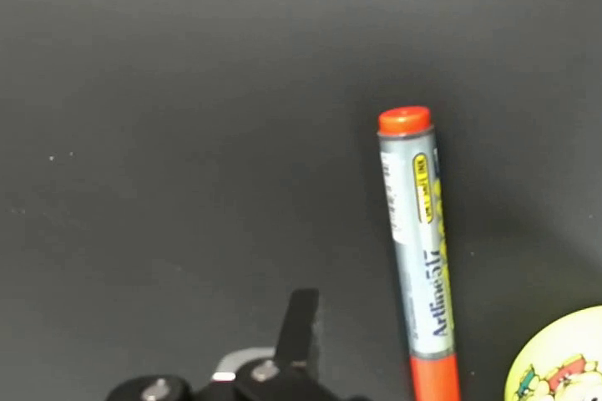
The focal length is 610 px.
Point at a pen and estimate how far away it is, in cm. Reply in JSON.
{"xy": [427, 264], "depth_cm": 21.9}
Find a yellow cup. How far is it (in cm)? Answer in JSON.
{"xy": [581, 398], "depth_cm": 20.2}
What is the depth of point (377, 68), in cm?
21.2
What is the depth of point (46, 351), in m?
0.26
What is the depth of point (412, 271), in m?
0.22
